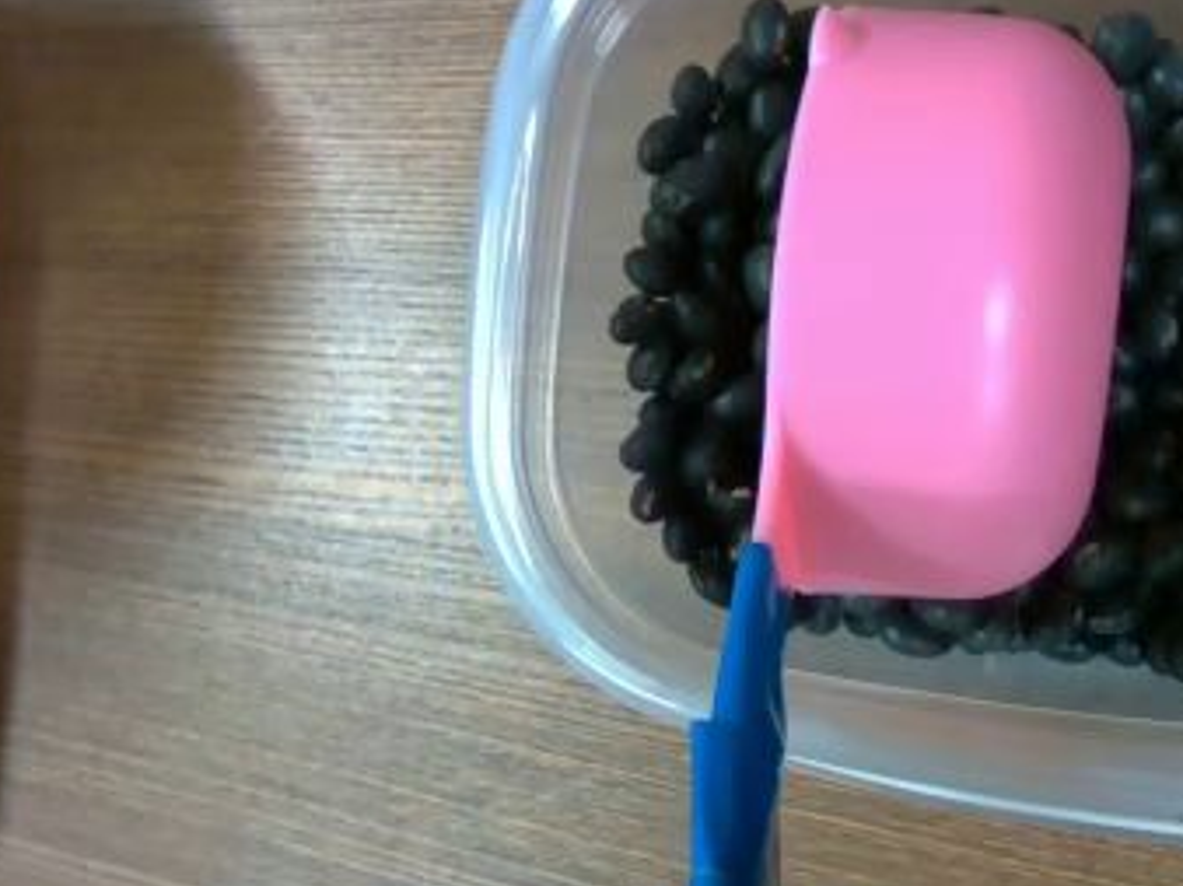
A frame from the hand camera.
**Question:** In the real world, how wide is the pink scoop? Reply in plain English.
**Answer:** Best guess: 3.8 cm.

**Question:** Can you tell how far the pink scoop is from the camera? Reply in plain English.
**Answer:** 12.1 cm from the camera.

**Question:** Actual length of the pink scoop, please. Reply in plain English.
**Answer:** Around 6.5 cm, longest side.

